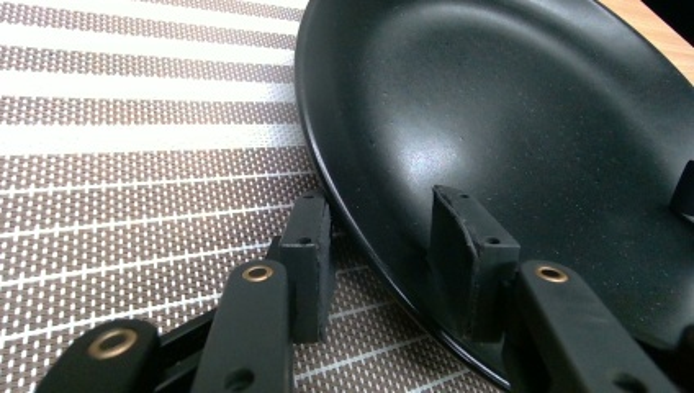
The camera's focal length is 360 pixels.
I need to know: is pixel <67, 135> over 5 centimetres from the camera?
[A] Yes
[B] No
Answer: A
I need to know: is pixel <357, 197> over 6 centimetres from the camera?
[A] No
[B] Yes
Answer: B
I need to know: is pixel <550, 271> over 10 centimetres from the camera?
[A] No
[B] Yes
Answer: A
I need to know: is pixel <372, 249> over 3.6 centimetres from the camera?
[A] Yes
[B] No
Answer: A
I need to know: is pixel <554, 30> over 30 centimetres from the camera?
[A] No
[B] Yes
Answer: A
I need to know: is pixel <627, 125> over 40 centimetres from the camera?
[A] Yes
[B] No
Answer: B
